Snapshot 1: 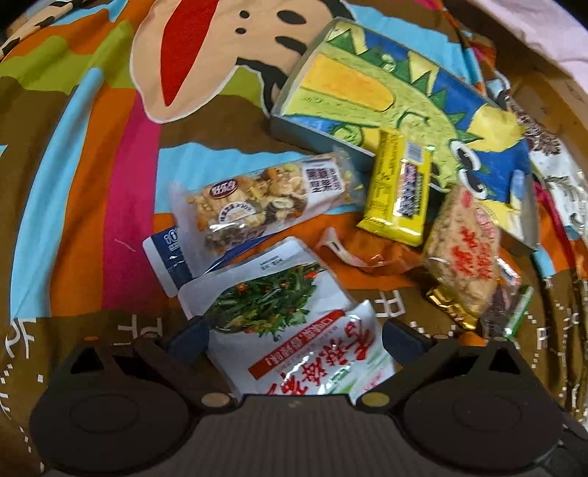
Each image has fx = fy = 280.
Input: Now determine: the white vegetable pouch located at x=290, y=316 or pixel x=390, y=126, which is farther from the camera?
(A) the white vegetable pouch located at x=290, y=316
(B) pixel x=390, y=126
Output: (B)
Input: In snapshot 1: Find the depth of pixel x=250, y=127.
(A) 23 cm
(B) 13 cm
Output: (A)
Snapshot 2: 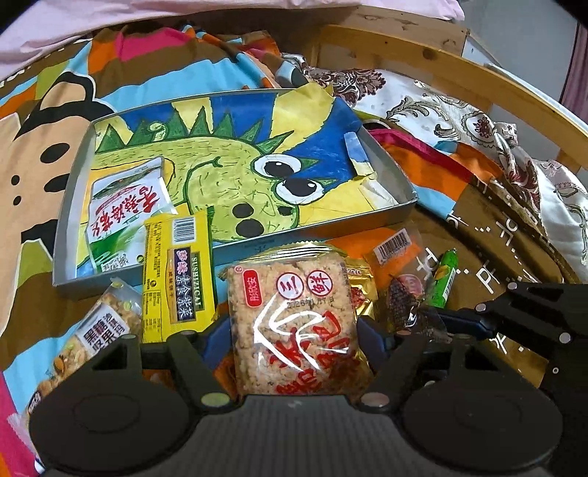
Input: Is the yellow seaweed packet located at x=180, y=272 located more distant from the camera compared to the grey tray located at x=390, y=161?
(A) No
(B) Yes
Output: (A)
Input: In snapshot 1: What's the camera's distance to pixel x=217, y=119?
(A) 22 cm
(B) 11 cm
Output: (A)
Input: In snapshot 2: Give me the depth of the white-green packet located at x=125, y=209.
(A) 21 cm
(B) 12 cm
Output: (A)
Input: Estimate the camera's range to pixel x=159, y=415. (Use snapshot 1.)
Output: 5 cm
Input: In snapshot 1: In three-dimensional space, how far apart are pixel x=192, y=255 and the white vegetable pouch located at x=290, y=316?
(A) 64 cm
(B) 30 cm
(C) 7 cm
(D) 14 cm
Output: (C)
